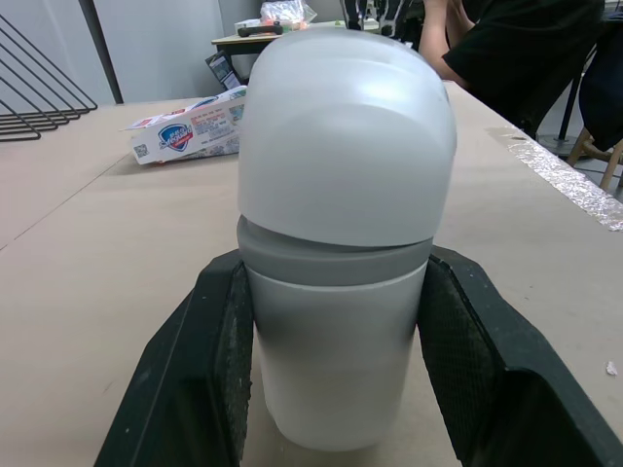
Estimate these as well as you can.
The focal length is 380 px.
What distance is pixel (222, 257) from the camera at? (in millimetres)
approximately 88 millimeters
Which of the two, pixel (166, 180) or pixel (342, 258), is further from the camera?
pixel (166, 180)
Can you measure the soap pack at pixel (190, 135) to pixel (342, 258)? (in millimetres)
approximately 308 millimeters
does the soap pack at pixel (190, 135) sit further than 800 millimeters away from the lens
True or false?
false
